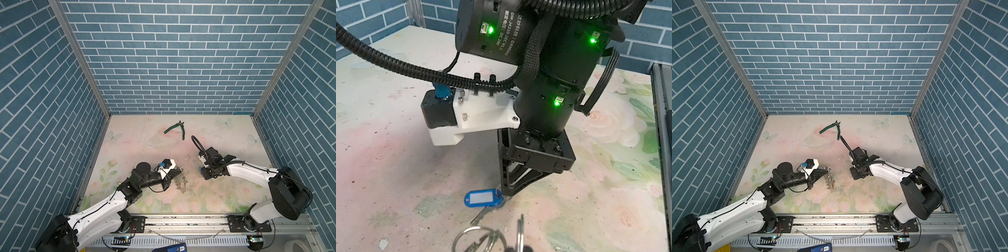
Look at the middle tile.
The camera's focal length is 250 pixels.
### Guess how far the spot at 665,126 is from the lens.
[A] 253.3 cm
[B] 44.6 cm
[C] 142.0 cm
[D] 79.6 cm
B

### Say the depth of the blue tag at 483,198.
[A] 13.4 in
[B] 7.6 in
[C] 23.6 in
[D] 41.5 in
A

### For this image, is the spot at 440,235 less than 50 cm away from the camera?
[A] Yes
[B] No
A

